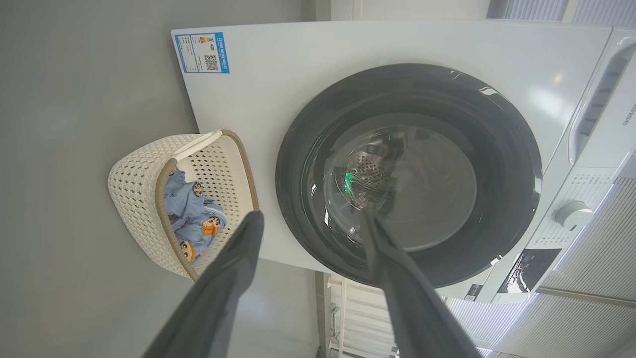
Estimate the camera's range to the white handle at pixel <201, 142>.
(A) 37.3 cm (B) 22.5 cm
(A) 37.3 cm
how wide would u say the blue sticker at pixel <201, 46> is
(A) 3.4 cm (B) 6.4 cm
(B) 6.4 cm
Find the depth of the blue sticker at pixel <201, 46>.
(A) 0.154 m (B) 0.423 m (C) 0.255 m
(B) 0.423 m
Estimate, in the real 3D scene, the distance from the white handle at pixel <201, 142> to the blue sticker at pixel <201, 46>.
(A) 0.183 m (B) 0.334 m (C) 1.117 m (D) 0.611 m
(A) 0.183 m
